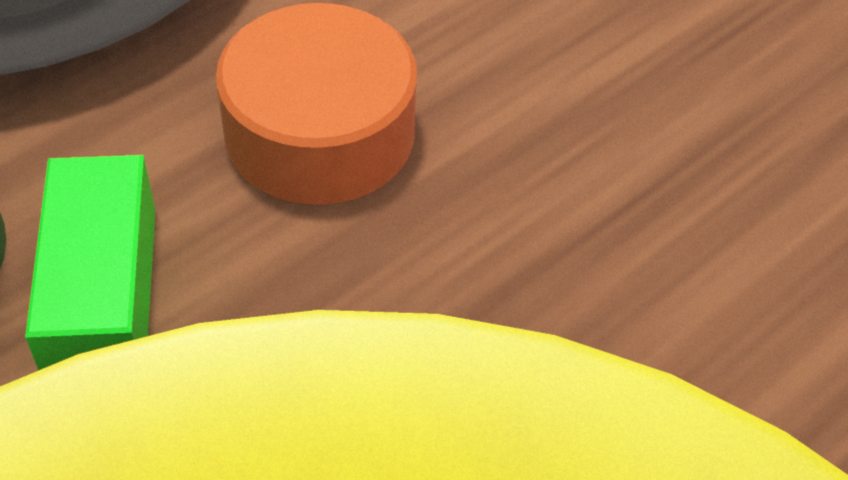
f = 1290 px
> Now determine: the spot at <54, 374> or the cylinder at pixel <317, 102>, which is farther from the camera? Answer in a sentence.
Comparing how far the spot at <54, 374> and the cylinder at pixel <317, 102> are from the camera, the farther is the cylinder at pixel <317, 102>.
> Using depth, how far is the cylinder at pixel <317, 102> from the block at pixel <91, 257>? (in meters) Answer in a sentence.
The Euclidean distance from the cylinder at pixel <317, 102> to the block at pixel <91, 257> measures 0.059 m.
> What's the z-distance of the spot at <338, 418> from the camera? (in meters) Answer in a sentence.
The spot at <338, 418> lies at roughly 0.239 m from the camera.
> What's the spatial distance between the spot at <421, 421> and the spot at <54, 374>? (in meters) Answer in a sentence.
The distance separating the spot at <421, 421> and the spot at <54, 374> is roughly 0.067 m.
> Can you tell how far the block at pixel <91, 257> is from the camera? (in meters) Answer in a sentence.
In camera coordinates, the block at pixel <91, 257> has a depth of 0.256 m.
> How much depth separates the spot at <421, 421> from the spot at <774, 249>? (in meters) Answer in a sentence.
The range offset of the spot at <774, 249> beyond the spot at <421, 421> is 0.049 m.
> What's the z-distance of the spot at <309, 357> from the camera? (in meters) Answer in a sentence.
From the viewpoint of this photo, the spot at <309, 357> is 0.241 m away.
